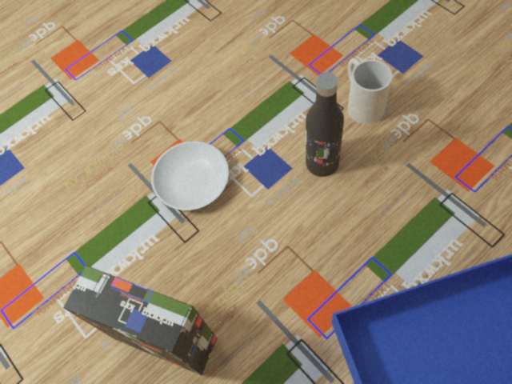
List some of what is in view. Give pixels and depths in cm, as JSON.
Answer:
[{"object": "box", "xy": [142, 319], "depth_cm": 63.8}, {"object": "bowl", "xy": [190, 175], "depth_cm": 95.0}]

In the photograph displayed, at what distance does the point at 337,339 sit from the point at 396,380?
0.333 feet

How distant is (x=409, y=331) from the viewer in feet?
2.609

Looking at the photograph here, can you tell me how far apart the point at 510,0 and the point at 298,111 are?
509 millimetres

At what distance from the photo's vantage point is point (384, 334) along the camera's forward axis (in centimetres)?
79.6

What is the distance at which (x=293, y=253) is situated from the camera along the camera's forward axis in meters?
0.871

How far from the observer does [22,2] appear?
119.6 cm

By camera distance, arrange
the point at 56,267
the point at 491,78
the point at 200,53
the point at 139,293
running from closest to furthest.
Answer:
1. the point at 139,293
2. the point at 56,267
3. the point at 491,78
4. the point at 200,53

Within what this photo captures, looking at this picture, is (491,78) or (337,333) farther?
(491,78)

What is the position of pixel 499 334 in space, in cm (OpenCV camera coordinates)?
(36.4, 21.2, 78.3)

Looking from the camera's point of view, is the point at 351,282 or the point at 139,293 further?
the point at 351,282

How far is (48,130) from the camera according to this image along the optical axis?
1.027 meters

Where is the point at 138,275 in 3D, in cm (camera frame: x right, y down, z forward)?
(-19.8, 14.0, 87.6)

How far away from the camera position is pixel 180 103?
40.53 inches

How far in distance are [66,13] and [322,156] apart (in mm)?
702

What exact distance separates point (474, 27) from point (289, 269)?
2.063 ft

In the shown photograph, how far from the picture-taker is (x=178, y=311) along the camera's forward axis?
63.8cm

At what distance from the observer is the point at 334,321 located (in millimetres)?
770
